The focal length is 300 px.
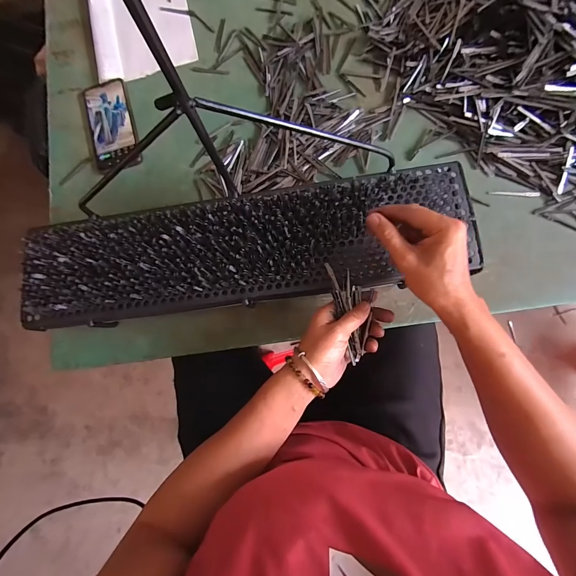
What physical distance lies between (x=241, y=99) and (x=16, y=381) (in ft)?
4.138

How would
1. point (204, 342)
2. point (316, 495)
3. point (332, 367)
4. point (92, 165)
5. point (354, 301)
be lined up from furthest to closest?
1. point (92, 165)
2. point (204, 342)
3. point (354, 301)
4. point (332, 367)
5. point (316, 495)

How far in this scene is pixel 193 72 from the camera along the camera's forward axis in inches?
20.42

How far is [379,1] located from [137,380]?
48.11 inches

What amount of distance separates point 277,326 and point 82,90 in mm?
527

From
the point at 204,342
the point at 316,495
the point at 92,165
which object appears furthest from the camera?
the point at 92,165

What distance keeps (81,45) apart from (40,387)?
111.7 centimetres

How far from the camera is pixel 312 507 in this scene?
233mm

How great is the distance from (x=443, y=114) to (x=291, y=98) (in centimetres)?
23.7

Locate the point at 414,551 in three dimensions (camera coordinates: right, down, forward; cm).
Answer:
(8.8, 18.2, 20.8)

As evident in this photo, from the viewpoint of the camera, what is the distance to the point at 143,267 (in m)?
0.388

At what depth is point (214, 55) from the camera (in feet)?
1.709

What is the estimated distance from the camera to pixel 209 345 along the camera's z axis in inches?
17.73

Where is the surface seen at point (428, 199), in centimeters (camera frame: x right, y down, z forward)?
(18.0, -11.3, 38.6)

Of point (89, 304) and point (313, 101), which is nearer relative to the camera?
point (89, 304)

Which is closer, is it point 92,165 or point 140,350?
point 140,350

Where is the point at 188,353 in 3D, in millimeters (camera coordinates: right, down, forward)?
(-151, 98, 454)

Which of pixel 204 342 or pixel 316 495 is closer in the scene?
pixel 316 495

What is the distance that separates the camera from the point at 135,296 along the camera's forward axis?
1.281ft

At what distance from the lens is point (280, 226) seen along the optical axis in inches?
14.86

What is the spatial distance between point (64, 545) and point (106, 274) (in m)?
1.300

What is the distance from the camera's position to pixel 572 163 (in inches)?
16.74

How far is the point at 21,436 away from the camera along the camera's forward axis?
3.598ft
